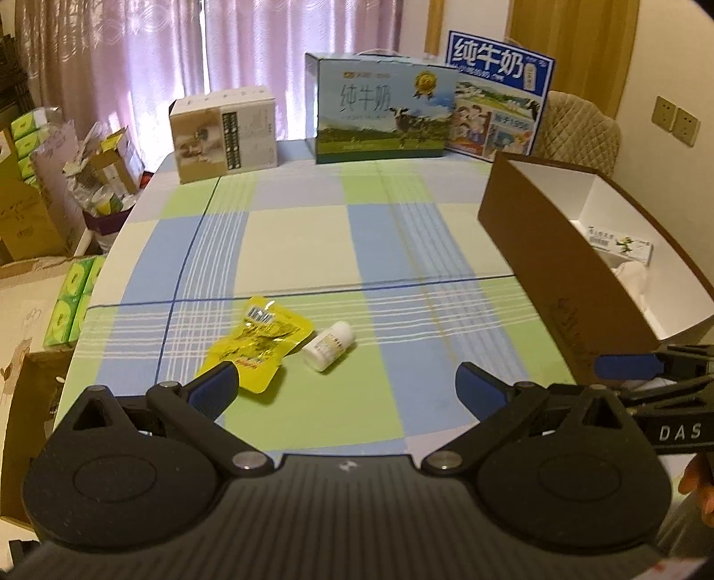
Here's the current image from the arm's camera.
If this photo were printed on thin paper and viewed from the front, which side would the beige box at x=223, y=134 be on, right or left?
left
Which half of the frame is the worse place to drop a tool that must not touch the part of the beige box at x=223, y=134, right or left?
left
